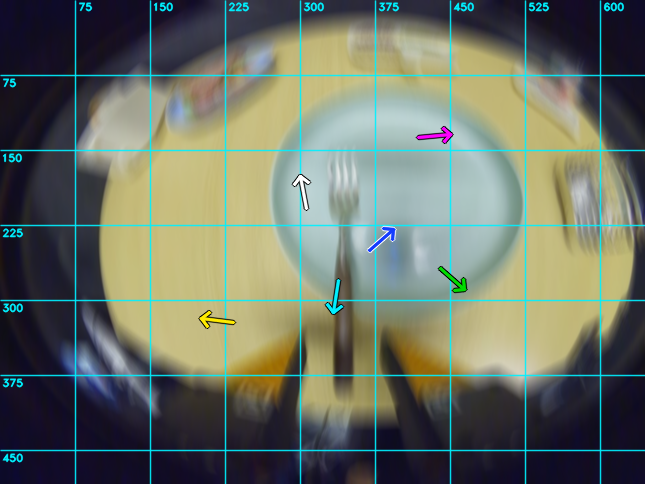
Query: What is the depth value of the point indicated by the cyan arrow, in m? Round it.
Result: 0.17 m
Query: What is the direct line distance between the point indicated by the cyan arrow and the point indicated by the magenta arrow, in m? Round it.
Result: 0.21 m
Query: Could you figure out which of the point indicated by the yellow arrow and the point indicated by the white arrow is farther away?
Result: The point indicated by the yellow arrow
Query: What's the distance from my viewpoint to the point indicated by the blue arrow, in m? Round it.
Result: 0.16 m
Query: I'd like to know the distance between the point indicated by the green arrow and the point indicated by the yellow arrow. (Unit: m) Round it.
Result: 0.26 m
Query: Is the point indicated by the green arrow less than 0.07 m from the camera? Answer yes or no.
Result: No
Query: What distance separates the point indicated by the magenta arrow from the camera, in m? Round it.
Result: 0.15 m
